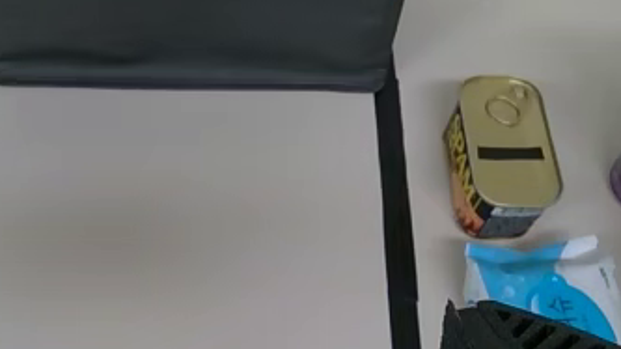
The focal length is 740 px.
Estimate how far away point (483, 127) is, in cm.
47.2
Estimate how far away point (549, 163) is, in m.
0.46
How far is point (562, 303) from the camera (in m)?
0.41
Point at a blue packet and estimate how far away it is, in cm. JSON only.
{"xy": [562, 282], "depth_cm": 42.1}
